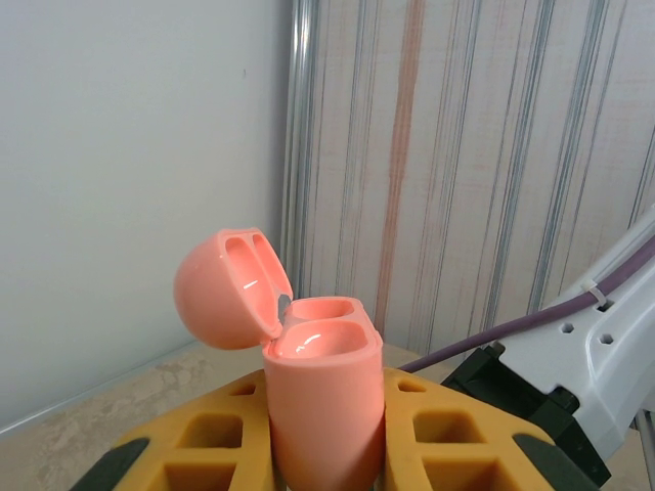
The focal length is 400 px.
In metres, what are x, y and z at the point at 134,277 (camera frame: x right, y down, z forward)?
(-0.347, 0.064, 0.730)

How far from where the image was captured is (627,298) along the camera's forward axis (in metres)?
0.210

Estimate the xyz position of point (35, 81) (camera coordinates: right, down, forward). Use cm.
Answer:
(-39.1, -21.9, 53.5)

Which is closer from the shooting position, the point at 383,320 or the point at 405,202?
the point at 405,202

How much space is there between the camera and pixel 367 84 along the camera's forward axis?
83.2 cm

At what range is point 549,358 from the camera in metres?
0.211

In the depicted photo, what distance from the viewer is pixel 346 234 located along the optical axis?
0.916 metres

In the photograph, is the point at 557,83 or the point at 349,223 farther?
the point at 349,223

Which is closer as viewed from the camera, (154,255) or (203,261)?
(203,261)

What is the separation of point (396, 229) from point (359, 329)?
31.16 inches

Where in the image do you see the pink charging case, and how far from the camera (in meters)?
(319,404), 0.061 meters

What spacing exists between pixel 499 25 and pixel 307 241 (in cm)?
58.8

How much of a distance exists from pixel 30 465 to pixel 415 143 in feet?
2.555

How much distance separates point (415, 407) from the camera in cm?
7.0

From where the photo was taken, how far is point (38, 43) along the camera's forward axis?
529 millimetres

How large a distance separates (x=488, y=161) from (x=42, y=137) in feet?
2.371

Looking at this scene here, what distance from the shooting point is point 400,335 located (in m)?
0.880

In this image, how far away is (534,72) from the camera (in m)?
0.670
